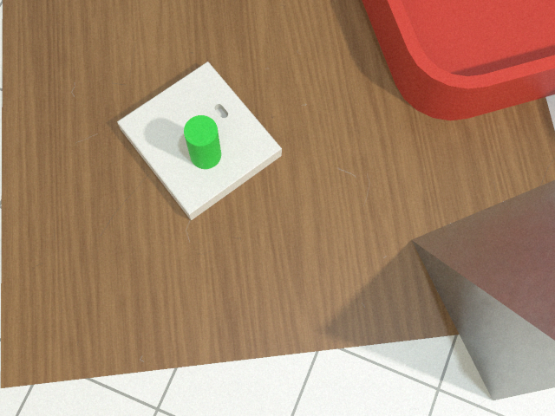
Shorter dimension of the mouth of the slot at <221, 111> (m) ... 0.004 m
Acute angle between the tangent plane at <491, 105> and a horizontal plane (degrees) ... 90 degrees
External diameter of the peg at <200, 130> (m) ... 0.015 m
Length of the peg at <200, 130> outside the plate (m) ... 0.027 m
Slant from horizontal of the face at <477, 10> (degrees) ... 0 degrees
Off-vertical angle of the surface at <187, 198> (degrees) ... 90 degrees
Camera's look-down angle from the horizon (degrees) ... 71 degrees
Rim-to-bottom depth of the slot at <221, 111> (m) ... 0.005 m
